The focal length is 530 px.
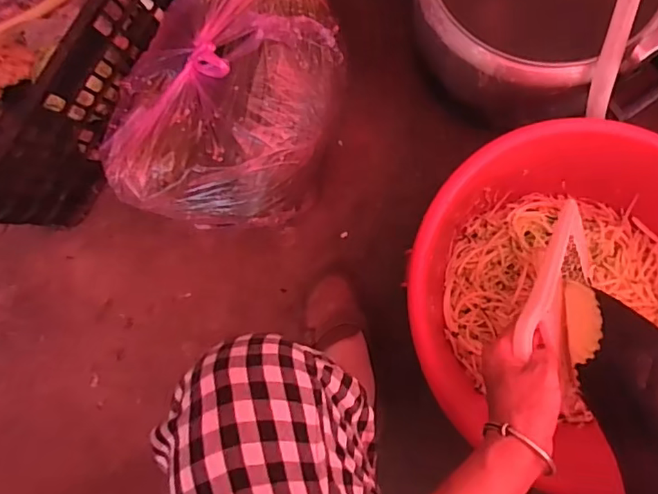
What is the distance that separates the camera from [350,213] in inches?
33.42

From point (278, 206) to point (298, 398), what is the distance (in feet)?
1.37

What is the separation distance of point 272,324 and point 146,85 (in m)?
0.38

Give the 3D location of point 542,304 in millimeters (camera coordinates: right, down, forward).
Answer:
(195, 51, 468)

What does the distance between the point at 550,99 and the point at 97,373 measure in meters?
0.77

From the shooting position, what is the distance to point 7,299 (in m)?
0.92

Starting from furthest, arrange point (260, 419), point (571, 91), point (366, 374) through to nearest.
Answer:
1. point (366, 374)
2. point (571, 91)
3. point (260, 419)

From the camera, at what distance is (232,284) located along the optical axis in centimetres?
86.1

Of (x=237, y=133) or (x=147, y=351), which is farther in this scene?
(x=147, y=351)

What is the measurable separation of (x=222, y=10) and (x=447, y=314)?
20.25 inches

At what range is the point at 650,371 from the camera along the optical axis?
410mm

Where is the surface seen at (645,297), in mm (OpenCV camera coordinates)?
(427, 68, 673)

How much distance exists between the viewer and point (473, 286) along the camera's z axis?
30.41 inches

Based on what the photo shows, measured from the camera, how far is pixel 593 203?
74.5cm

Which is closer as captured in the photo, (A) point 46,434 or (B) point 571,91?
(B) point 571,91

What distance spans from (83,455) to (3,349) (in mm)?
204

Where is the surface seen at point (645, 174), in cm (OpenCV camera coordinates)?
(40.2, -9.0, 61.6)

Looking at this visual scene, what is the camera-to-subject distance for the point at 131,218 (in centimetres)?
89.8

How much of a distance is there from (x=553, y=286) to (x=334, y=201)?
43.3cm

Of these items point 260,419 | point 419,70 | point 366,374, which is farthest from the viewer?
point 419,70

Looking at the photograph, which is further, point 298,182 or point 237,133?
point 298,182

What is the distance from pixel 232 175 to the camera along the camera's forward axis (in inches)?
27.88

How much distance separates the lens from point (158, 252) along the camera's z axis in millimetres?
895
